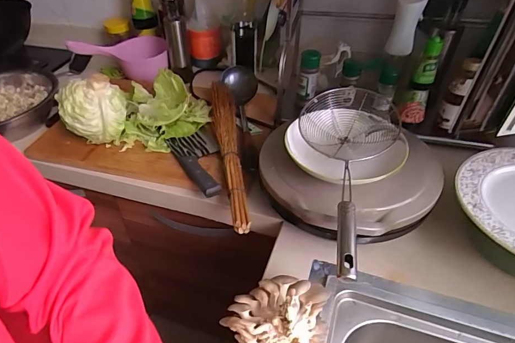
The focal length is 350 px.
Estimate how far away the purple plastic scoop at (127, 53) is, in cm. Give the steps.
Edges: (67, 48), (167, 48)
True size ≈ 27.3 cm
Size in the image = 167 − 67 = 100 px
Distance = focal length × true size / size in the image = 350 × 27.3 / 100 = 95.5 cm
